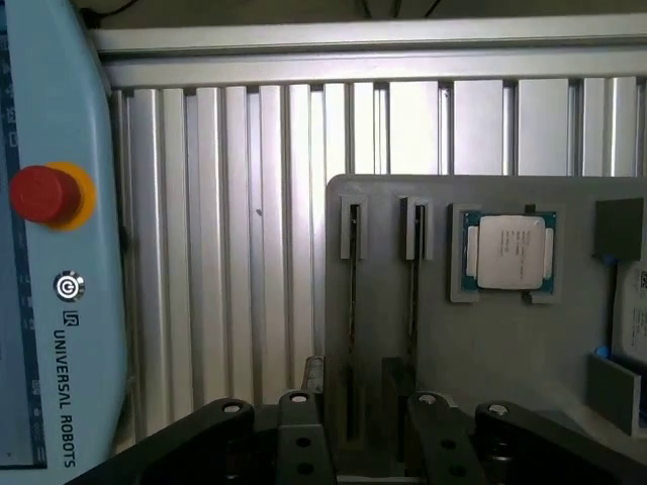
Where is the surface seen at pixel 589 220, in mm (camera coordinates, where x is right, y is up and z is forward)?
(160, 16, 236)

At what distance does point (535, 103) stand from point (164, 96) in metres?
0.23

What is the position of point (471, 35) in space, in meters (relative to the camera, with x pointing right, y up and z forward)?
(0.089, 0.127, 0.237)

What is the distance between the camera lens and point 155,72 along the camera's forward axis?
24.6 cm

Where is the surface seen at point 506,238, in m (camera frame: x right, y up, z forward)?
(0.105, 0.005, 0.225)

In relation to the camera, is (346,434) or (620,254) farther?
(346,434)

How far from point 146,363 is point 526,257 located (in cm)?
24.1

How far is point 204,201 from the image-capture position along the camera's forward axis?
24.9cm

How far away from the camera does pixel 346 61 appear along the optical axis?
0.24 m

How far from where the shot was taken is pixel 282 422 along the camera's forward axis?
0.09 metres

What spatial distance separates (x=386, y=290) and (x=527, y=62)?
0.16 meters

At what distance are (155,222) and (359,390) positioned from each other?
0.542ft

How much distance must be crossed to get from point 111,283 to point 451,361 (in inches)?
7.95

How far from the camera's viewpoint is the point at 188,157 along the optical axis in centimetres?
25.1

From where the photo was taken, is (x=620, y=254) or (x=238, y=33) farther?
(x=238, y=33)

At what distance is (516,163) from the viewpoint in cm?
24.3

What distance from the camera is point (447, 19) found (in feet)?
0.78

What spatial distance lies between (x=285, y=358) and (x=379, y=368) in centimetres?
5.9

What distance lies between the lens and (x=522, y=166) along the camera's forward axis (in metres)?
0.24

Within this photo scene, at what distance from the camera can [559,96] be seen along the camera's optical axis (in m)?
0.24

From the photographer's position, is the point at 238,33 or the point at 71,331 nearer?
the point at 71,331
